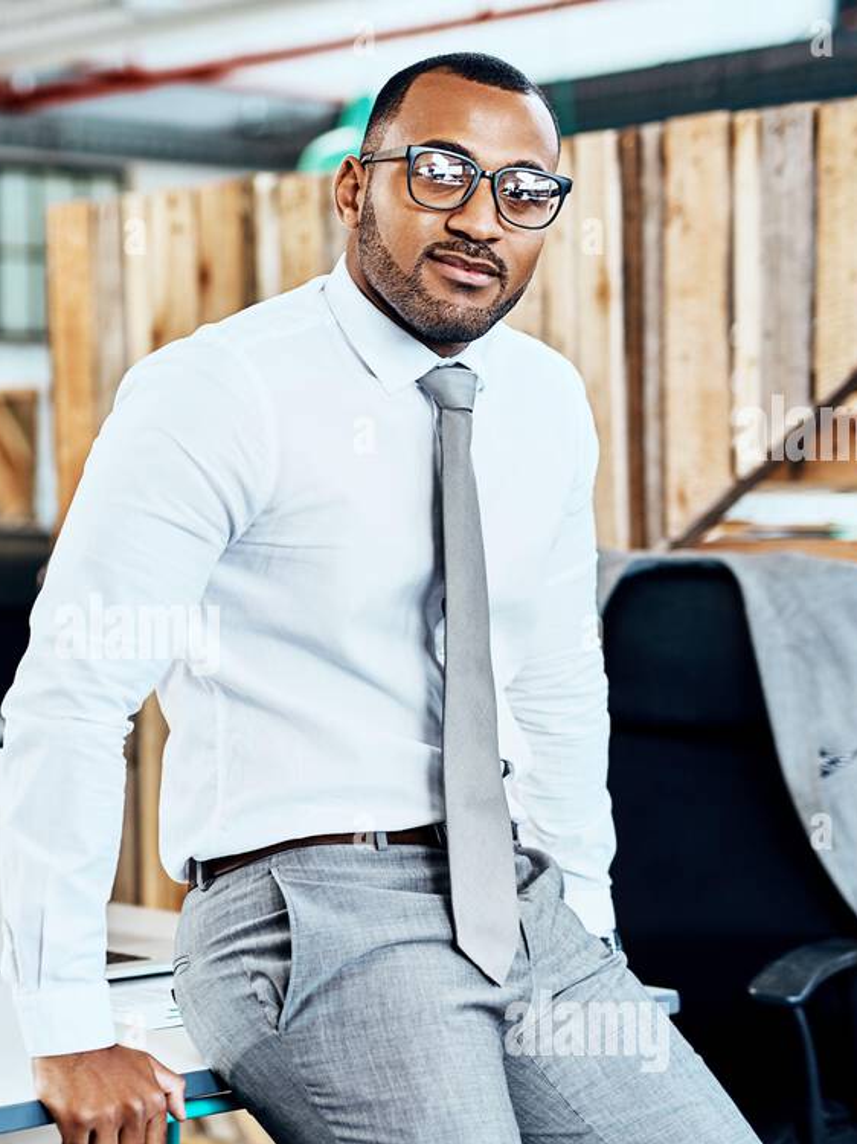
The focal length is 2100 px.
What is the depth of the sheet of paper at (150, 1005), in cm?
220.5
